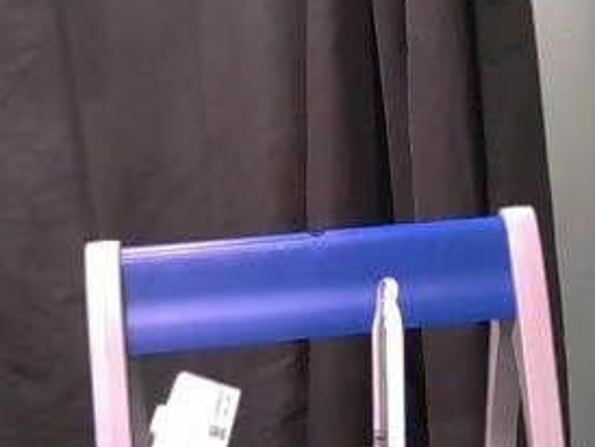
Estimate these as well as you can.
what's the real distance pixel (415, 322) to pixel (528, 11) 48.3 cm
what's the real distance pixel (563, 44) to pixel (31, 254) 86.2 cm
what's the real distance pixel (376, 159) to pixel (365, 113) 5.9 cm
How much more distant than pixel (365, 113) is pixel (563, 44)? 22.8 cm
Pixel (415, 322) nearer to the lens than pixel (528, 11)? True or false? true
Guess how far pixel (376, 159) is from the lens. 108.3 cm
